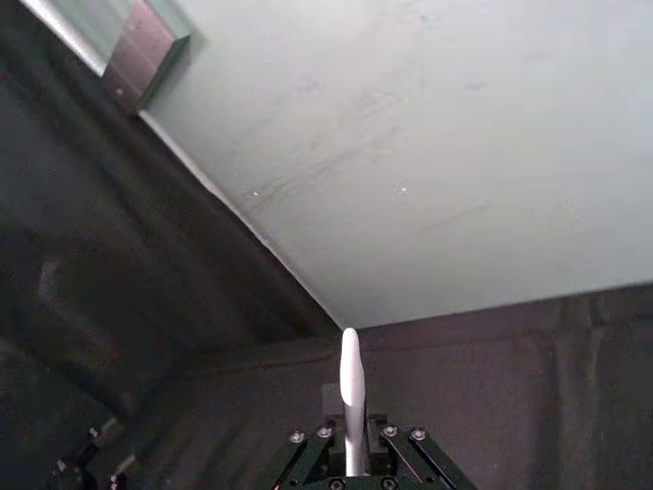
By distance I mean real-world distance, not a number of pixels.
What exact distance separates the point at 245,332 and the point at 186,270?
21.3 cm

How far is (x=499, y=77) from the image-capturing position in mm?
537

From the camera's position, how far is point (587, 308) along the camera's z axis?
324mm

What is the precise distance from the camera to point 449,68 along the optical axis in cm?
55.9

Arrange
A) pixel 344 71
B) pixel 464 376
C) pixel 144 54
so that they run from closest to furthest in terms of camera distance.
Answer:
pixel 464 376 → pixel 344 71 → pixel 144 54

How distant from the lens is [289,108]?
2.364ft

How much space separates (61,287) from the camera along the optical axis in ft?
2.722

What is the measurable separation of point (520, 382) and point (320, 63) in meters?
0.537

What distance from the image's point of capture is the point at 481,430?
30.9 centimetres

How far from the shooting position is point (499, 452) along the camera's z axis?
28.8cm

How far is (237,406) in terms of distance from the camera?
1.898 ft

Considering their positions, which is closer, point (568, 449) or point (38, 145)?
point (568, 449)

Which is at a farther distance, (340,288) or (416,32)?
(340,288)

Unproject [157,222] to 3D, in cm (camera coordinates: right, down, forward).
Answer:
(-38.2, -5.3, 91.0)

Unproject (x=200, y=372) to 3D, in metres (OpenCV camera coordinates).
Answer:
(-0.246, 0.249, 0.787)

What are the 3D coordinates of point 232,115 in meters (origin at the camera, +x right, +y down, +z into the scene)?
(-0.185, -0.256, 0.790)

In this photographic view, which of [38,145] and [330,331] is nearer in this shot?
[38,145]

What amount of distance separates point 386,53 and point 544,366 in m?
0.471

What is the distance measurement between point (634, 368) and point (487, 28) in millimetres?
432

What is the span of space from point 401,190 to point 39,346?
0.773 meters

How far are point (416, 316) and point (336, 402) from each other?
815 millimetres

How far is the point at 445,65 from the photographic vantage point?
0.559m

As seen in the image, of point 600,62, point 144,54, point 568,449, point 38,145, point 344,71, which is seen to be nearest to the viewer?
point 568,449
